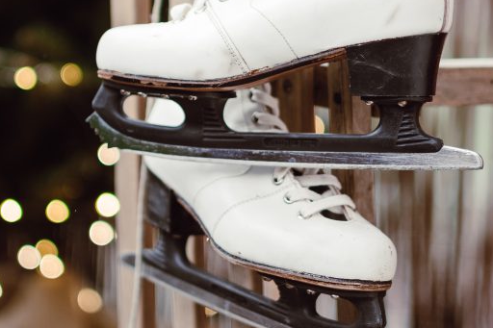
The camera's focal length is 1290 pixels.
<question>Is point column 356, row 264 farther from the camera than point column 469, row 85, or is it the other way around?
1. point column 356, row 264 2. point column 469, row 85</question>
<answer>2</answer>
<question>Depth to the white ice skate at pixel column 270, row 237, please.
1. 1.440 m 2. 0.942 m</question>
<answer>2</answer>
<question>Give the depth of the metal skate blade at pixel column 295, row 157 relative to the camera.
1. 0.229 m 2. 0.935 m 3. 0.585 m 4. 0.366 m</question>
<answer>2</answer>
<question>Guess how far point column 260, row 111 is from the lens.
1. 1.657 m 2. 4.114 m 3. 2.611 m 4. 1.052 m</question>
<answer>4</answer>
<question>camera to point column 325, row 239 distance pls
1. 1.919 m 2. 0.915 m</question>
<answer>2</answer>
